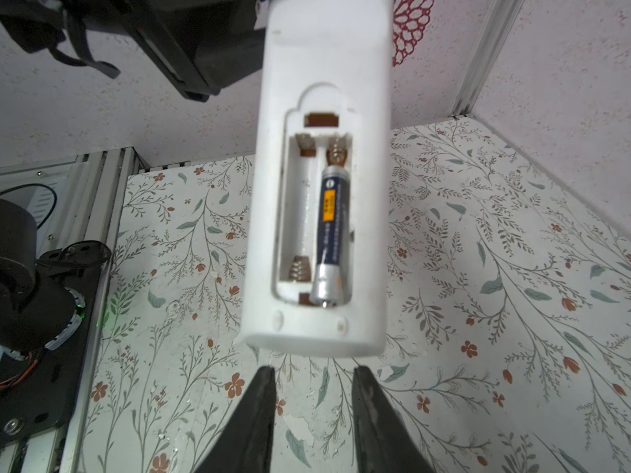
Query: Now determine: the remote control located at <323, 82> or pixel <566, 299>, which is farther from the camera?
Result: The more distant is pixel <566, 299>.
Query: Guess how far pixel <495, 337> is from the lens.
Result: Its depth is about 299 mm.
Query: Tell me: pixel <71, 301> or pixel <473, 172>, which is nearer the camera?
Result: Pixel <71, 301> is closer to the camera.
Query: Tell me how far into the scene pixel <382, 291> sits, measured from the camera.
Result: Looks like 83 mm.
